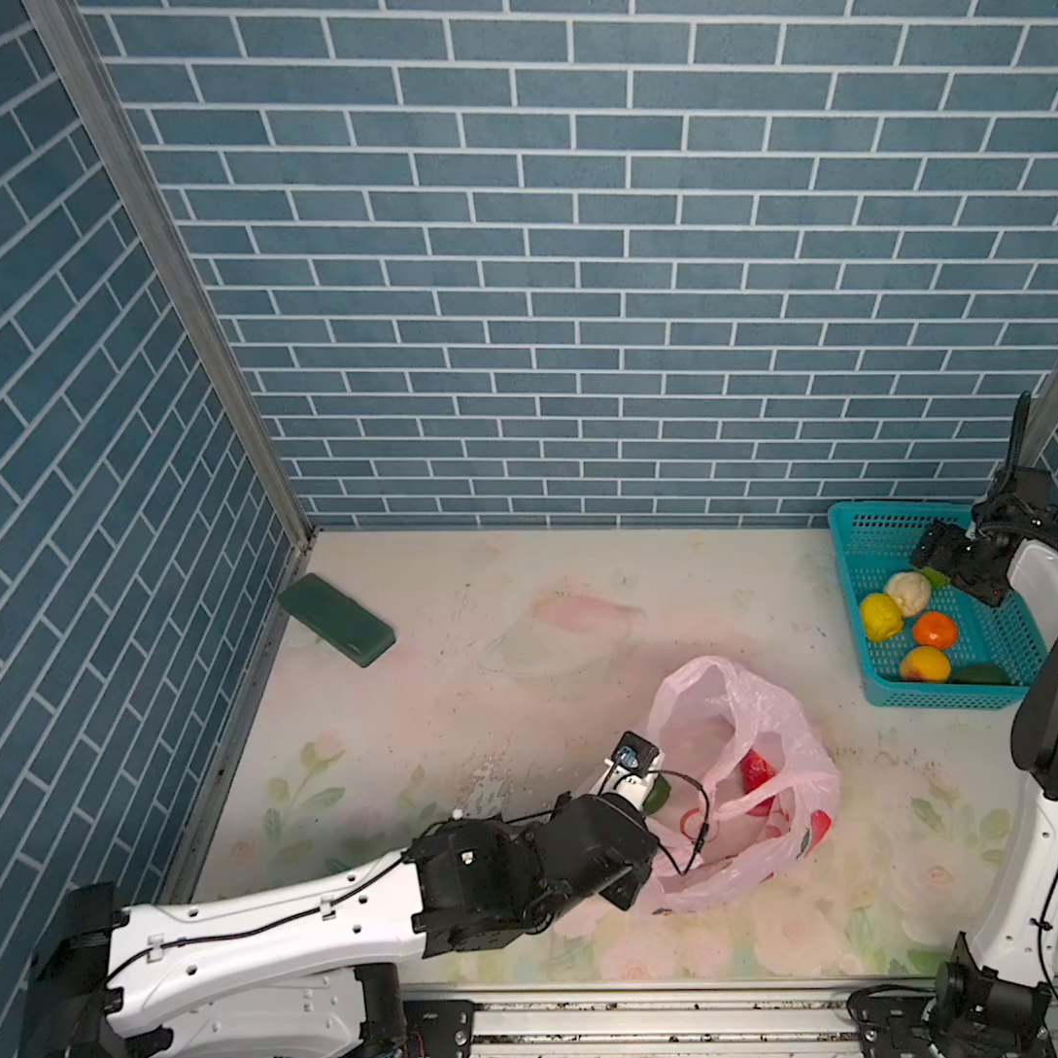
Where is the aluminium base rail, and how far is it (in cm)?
(521, 1031), 76.4 cm
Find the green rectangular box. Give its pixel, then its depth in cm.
(331, 617), 111.0 cm
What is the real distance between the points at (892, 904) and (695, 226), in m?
0.85
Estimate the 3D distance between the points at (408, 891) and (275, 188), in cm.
82.2
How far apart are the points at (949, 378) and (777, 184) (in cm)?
40.4
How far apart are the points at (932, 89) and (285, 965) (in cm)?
101.1
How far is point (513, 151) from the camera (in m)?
0.82
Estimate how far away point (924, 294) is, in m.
0.96
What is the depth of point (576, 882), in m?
0.53
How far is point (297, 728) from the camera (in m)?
1.00
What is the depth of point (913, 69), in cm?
76.0
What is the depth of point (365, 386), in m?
1.06
